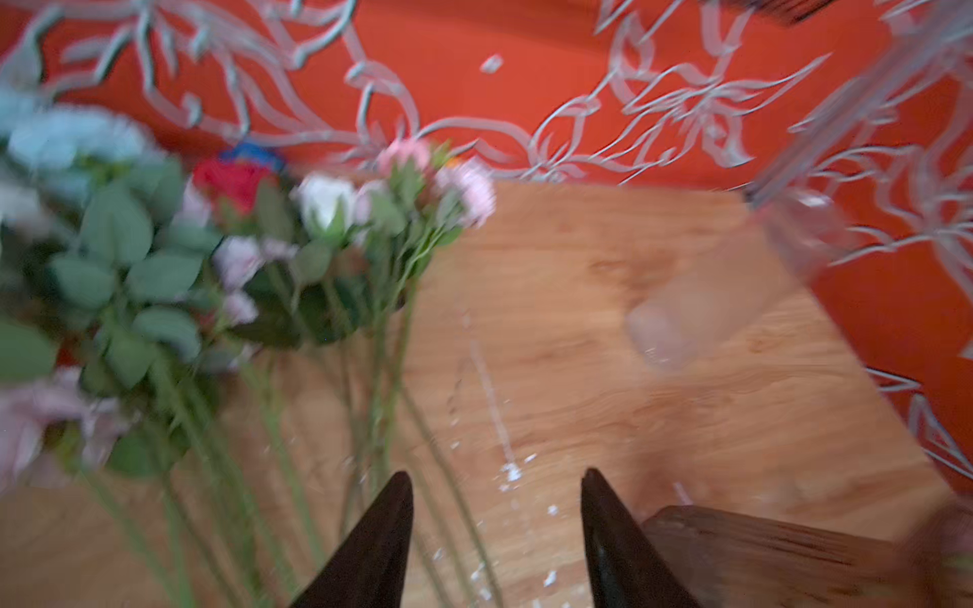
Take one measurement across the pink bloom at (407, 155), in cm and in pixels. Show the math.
Actual span ≈ 6.3 cm
Edge pixels: (376, 158), (431, 153)
Span in the image = √((431 − 376)² + (158 − 153)²) = 55 px
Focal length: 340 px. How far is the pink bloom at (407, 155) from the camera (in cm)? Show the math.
Distance from the camera = focal length × actual span ÷ span in the image = 340 × 6.3 ÷ 55 = 38.9 cm
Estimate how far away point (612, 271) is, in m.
0.466
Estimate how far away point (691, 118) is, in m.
0.519
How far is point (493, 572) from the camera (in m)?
0.268
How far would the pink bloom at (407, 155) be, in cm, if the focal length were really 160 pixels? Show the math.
Distance from the camera = focal length × actual span ÷ span in the image = 160 × 6.3 ÷ 55 = 18.3 cm
